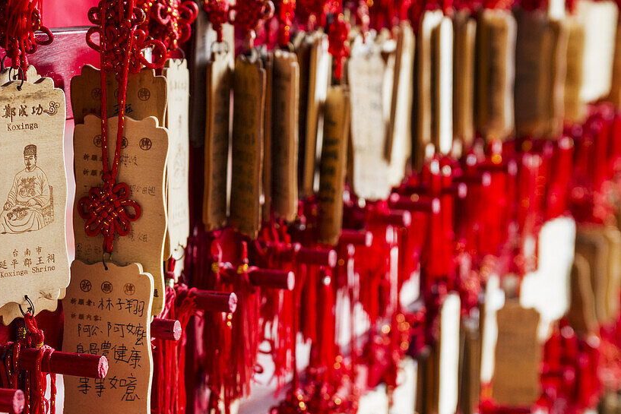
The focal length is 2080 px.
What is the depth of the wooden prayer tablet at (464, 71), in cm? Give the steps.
Edge pixels: (465, 11), (463, 146)
True size ≈ 10.5 cm
Size in pixels = √((465 - 463)² + (146 - 11)²) = 135 px
Distance from the camera = focal length · true size / size in pixels = 2080 · 10.5 / 135 = 161.8 cm
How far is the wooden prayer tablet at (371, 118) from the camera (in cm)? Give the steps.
Edge pixels: (365, 43), (371, 200)
True size ≈ 10.9 cm
Size in pixels = √((371 - 365)² + (200 - 43)²) = 157 px
Distance from the camera = focal length · true size / size in pixels = 2080 · 10.9 / 157 = 144.4 cm
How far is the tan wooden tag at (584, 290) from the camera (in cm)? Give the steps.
Edge pixels: (575, 254), (587, 336)
True size ≈ 10.0 cm
Size in pixels = √((587 - 575)² + (336 - 254)²) = 83 px
Distance from the camera = focal length · true size / size in pixels = 2080 · 10.0 / 83 = 250.6 cm
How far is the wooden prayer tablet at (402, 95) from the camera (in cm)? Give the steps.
Edge pixels: (403, 22), (398, 184)
True size ≈ 11.5 cm
Size in pixels = √((403 - 398)² + (184 - 22)²) = 162 px
Distance from the camera = focal length · true size / size in pixels = 2080 · 11.5 / 162 = 147.7 cm
